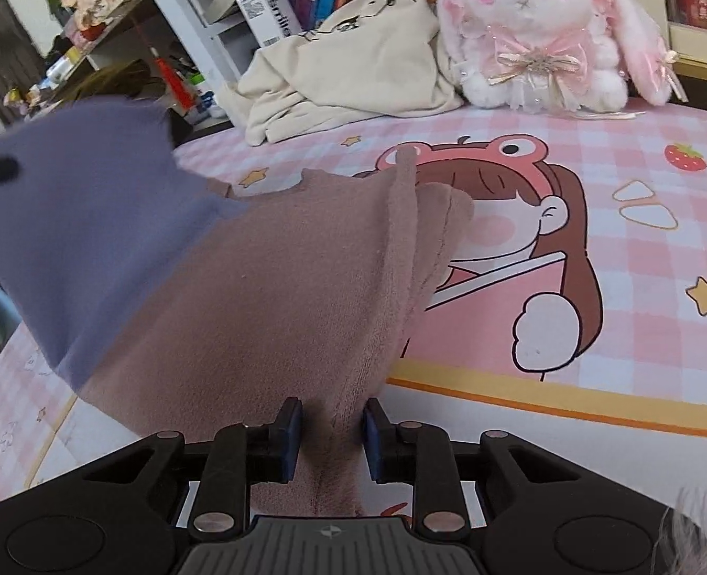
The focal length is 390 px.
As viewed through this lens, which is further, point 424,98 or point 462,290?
point 424,98

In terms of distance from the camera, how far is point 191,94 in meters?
0.605

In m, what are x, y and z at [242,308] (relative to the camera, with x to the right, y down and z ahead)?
(-0.053, 0.010, 0.184)

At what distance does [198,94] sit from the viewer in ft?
2.013

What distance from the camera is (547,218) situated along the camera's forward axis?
0.211 m

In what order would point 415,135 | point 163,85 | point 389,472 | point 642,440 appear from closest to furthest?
point 389,472, point 642,440, point 415,135, point 163,85

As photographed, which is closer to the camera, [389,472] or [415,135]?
[389,472]

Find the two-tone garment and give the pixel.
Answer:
(247, 280)

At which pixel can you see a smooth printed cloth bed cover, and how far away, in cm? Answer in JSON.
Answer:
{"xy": [629, 280], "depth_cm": 16.4}

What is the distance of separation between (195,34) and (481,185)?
464 mm

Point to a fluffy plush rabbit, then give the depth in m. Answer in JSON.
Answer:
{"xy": [541, 34], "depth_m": 0.238}

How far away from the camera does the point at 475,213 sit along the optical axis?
23.5 centimetres

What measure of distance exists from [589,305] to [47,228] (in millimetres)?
319

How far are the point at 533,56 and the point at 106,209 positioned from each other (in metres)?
0.345

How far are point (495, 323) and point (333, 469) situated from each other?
0.339ft

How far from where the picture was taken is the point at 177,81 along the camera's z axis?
0.573 meters

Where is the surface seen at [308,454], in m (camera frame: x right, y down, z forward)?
(-0.015, 0.057, 0.125)

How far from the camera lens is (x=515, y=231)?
0.701ft

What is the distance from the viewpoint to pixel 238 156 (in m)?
0.464

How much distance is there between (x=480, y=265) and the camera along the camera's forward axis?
0.206m
